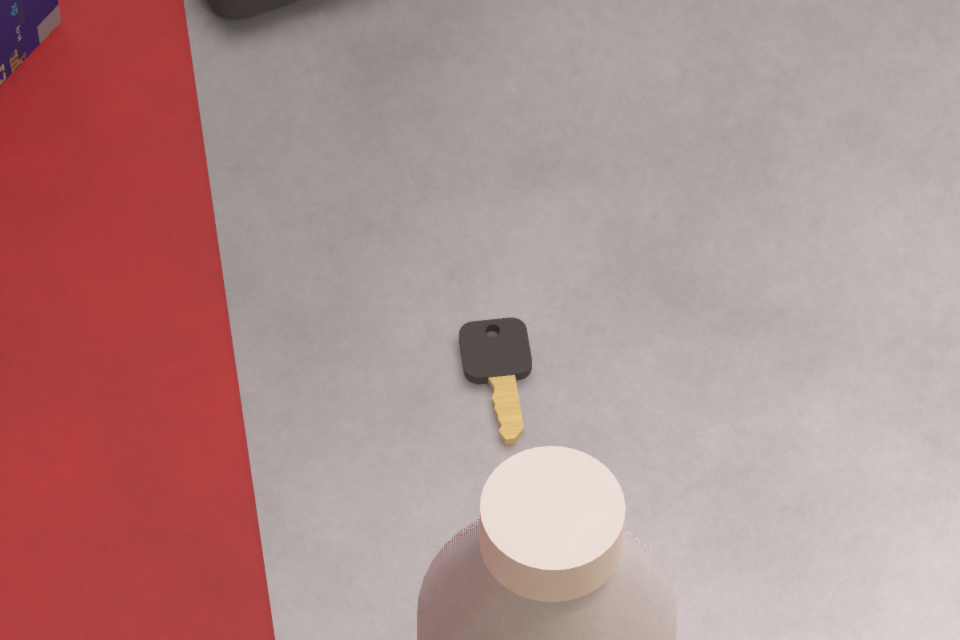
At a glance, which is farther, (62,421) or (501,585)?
(62,421)

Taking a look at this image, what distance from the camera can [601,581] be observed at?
669 millimetres

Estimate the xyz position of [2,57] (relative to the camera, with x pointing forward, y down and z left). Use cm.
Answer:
(90.7, -7.4, 13.4)

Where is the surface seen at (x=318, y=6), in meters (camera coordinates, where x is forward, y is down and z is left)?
(0.932, -0.090, 0.047)

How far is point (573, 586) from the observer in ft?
2.180

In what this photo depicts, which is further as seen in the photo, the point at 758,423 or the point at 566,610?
the point at 758,423

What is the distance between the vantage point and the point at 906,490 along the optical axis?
2.753 ft

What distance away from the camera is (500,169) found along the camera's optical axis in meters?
0.898

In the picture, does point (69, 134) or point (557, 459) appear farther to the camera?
point (69, 134)

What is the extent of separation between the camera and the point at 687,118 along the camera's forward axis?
0.909 metres

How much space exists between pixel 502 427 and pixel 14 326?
13.5 centimetres

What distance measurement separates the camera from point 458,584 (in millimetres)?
687

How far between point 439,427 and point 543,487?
0.182 meters

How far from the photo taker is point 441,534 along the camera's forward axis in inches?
32.69

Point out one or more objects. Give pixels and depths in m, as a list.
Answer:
- key (498,366): 0.856 m

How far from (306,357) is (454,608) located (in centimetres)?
18.6

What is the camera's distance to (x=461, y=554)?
2.268 ft
